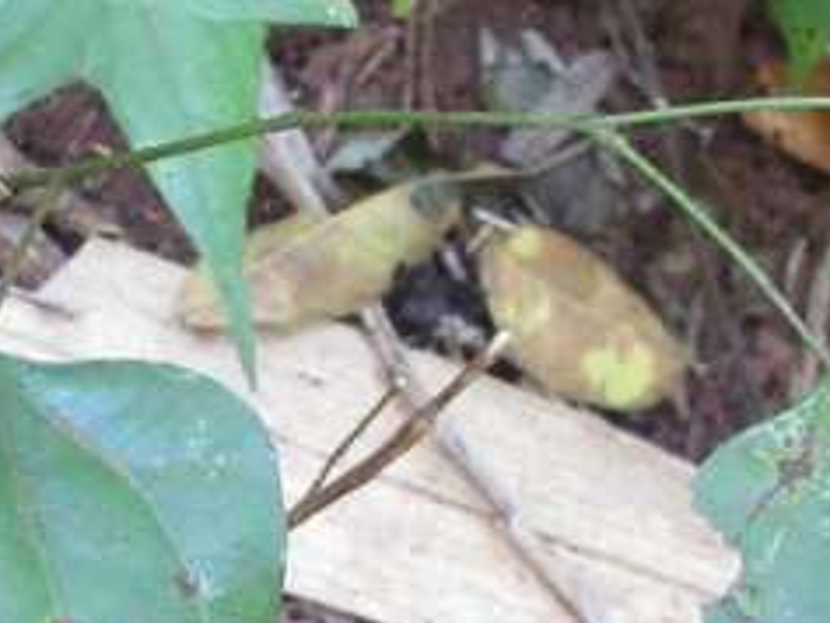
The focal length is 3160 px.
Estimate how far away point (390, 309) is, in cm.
60.3
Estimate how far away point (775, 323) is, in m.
0.632
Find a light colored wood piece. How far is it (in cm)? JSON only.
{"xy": [415, 502], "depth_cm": 58.9}
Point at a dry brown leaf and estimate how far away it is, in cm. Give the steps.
Pixel: (330, 257)
Edge pixels: (183, 320), (457, 204)
Span in pixels = sqrt((457 - 183)^2 + (320 - 204)^2) = 298 px
Actual span ≈ 5.5 cm
Depth = focal length * actual span / span in pixels = 3160 * 5.5 / 298 = 58.3 cm
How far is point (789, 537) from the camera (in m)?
0.461
